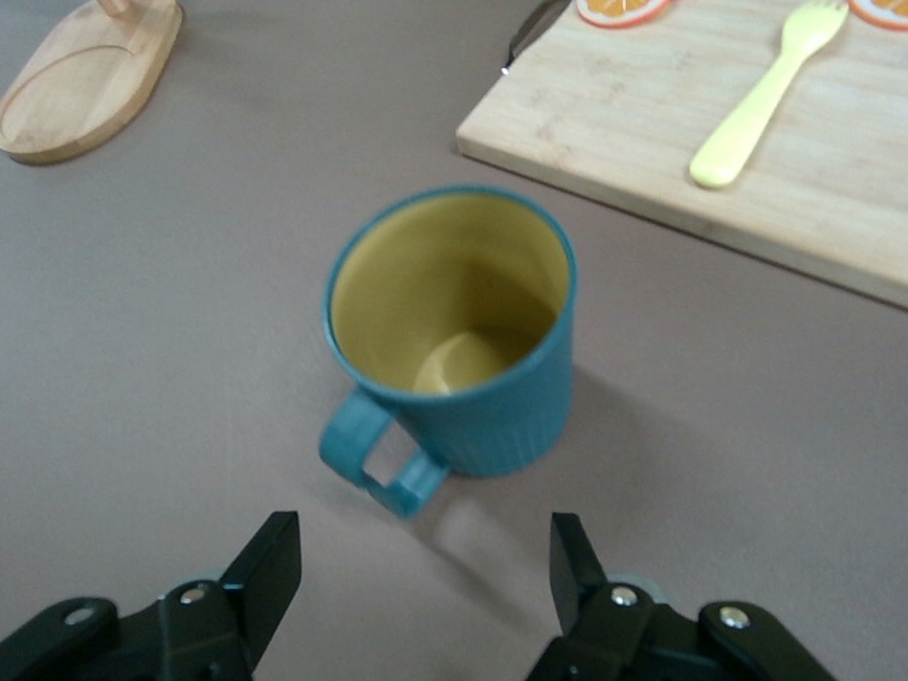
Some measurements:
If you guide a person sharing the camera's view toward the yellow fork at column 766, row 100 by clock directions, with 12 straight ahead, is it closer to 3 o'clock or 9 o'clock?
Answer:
3 o'clock
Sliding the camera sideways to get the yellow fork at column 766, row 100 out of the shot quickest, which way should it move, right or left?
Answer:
left
